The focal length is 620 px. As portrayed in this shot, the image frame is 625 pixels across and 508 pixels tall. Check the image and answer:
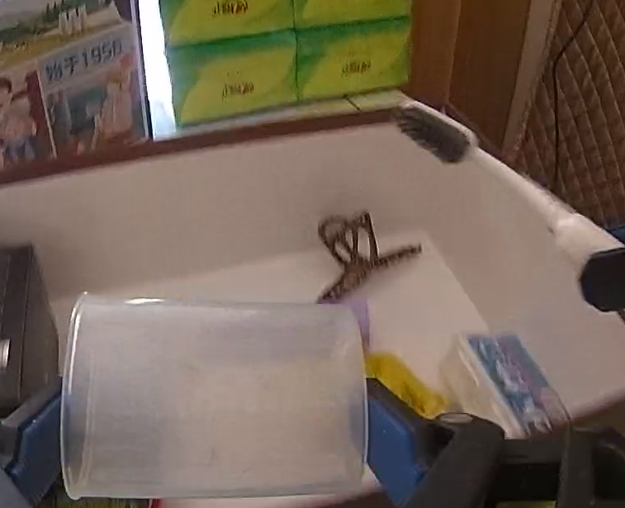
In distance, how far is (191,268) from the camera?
42.5cm

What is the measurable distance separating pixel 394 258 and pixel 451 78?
2.166ft

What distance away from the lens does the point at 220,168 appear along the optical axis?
383 mm

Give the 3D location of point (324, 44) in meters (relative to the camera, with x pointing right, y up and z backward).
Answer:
(0.015, 0.210, -0.597)

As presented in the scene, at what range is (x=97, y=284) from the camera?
39.8 centimetres

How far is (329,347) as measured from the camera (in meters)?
0.138

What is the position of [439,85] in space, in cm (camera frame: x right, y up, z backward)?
(21.9, 27.9, -99.4)

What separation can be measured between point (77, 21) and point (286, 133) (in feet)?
0.669

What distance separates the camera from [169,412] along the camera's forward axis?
0.125m

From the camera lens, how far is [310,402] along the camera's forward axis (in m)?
0.132

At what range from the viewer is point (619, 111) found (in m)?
0.840

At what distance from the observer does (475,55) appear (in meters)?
0.999

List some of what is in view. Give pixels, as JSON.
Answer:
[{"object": "box", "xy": [602, 324]}, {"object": "clear cup", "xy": [214, 395]}]

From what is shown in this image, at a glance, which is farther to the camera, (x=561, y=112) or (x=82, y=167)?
(x=561, y=112)

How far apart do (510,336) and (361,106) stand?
13.19 inches

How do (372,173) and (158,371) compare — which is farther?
(372,173)

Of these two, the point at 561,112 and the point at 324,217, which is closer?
the point at 324,217

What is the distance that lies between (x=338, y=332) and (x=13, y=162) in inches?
15.94
